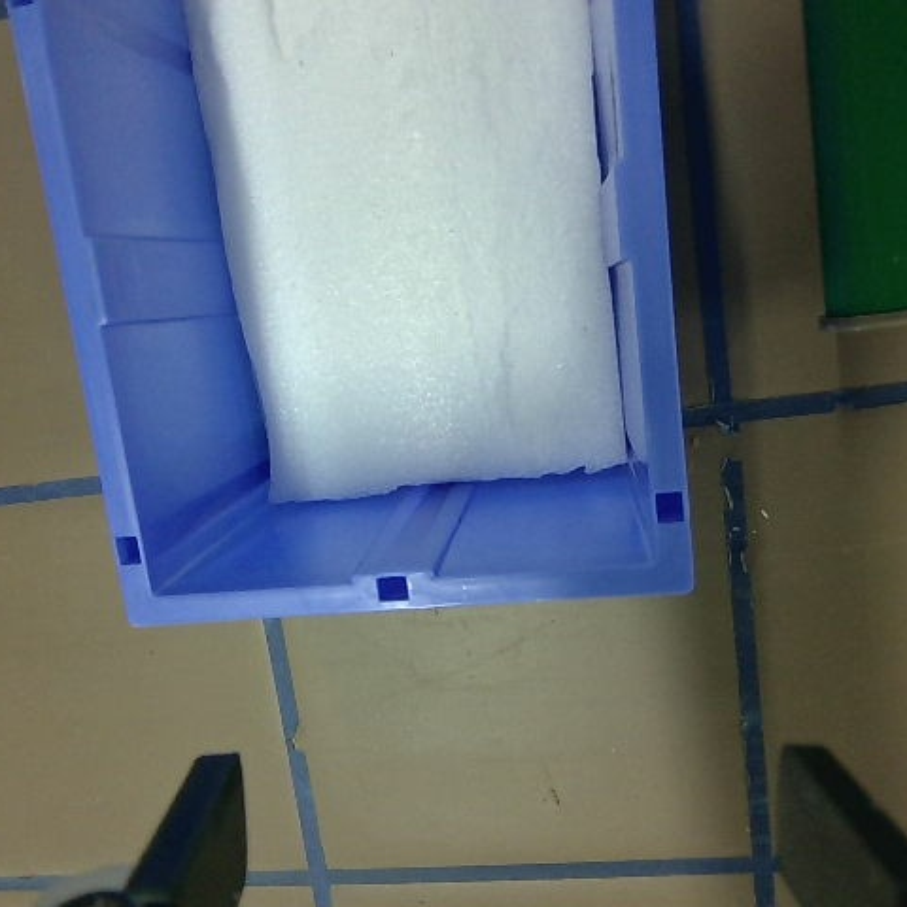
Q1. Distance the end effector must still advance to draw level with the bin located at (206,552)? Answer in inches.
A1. approx. 7.6 in

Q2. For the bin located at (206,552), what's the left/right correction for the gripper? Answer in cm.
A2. 10.7 cm to the left

